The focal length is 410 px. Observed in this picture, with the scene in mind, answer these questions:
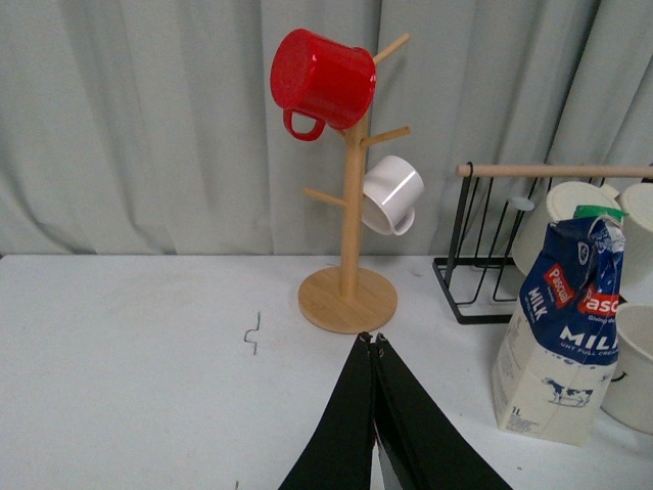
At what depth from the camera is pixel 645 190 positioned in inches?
16.99

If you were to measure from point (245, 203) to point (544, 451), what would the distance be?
1.414ft

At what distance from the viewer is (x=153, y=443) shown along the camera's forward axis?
0.35 m

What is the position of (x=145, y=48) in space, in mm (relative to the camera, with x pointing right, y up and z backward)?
(-188, 204, -424)

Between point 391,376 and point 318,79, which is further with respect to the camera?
point 318,79

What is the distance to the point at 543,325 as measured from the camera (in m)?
0.31

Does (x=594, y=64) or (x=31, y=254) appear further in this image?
(x=31, y=254)

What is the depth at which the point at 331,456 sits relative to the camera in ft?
0.20

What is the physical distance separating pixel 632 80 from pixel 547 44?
10.8cm

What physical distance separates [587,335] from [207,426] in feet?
1.05

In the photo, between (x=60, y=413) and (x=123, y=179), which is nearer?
(x=60, y=413)

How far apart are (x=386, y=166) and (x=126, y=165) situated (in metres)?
0.32

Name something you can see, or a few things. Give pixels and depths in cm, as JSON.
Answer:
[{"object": "milk", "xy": [560, 337], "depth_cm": 29.4}]

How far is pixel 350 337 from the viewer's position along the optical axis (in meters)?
0.47

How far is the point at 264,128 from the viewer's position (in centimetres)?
49.3

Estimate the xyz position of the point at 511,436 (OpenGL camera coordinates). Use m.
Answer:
(0.170, -0.176, -0.370)

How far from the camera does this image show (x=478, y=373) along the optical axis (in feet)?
1.41

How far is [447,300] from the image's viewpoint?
20.90 inches
